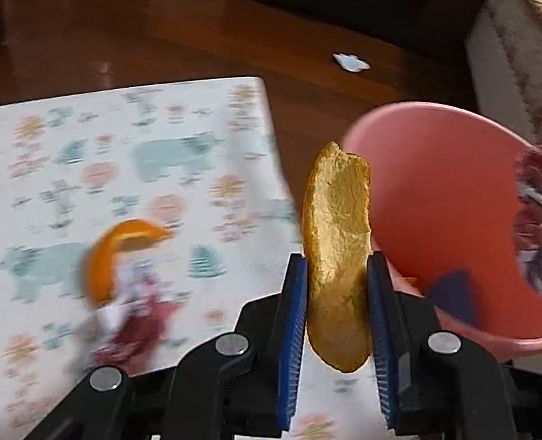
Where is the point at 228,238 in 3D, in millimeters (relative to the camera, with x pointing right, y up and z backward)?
(-27, -12, -260)

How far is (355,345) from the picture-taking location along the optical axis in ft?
0.368

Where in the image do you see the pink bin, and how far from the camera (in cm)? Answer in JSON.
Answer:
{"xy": [477, 177], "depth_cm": 35.7}

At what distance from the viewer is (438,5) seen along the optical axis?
121.7cm

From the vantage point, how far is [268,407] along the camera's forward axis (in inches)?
2.86

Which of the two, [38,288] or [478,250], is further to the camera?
[478,250]

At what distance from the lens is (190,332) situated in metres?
0.221

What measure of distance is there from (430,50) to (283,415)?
5.117ft

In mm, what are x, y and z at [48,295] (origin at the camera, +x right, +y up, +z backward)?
(-131, -47, -217)

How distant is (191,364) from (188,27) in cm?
142.1

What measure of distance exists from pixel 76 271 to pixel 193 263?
0.072 metres

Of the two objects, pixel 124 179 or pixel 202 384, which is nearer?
pixel 202 384

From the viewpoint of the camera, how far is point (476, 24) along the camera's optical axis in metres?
1.231

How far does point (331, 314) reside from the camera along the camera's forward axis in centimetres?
11.3

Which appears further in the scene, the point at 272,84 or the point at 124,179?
the point at 272,84

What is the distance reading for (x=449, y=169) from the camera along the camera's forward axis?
1.191 feet

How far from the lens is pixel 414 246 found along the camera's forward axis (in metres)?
0.435

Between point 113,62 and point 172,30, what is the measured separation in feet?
0.858
